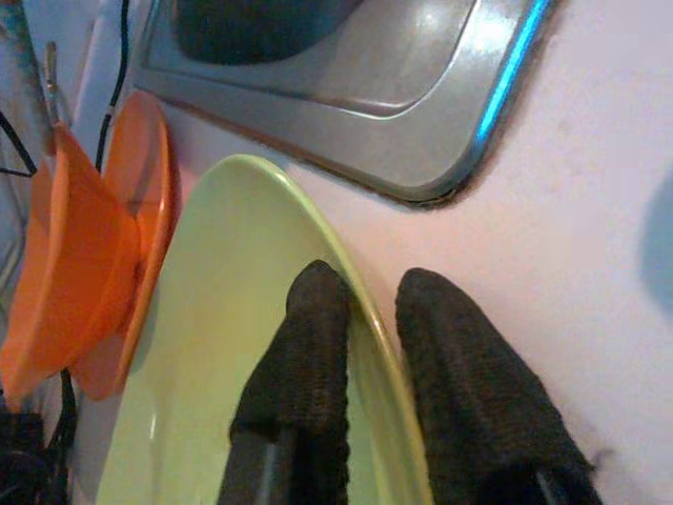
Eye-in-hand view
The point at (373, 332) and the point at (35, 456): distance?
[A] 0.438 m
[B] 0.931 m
A
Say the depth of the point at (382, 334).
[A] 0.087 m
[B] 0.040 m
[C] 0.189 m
A
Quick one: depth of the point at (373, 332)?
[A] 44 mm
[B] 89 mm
B
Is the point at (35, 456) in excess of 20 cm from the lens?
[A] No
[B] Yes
B
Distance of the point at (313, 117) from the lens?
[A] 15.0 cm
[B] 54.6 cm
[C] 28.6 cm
A
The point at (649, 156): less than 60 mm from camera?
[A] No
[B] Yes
A
